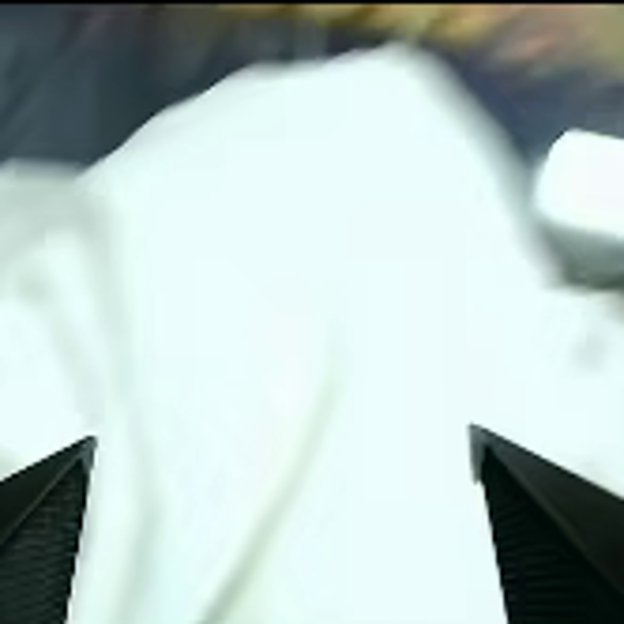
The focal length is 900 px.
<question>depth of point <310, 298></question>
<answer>About 44 cm from the camera.</answer>
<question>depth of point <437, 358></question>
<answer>About 43 cm from the camera.</answer>
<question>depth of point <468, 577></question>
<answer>About 40 cm from the camera.</answer>
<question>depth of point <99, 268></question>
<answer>About 42 cm from the camera.</answer>
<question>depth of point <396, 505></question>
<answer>About 41 cm from the camera.</answer>
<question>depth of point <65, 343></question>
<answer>About 40 cm from the camera.</answer>
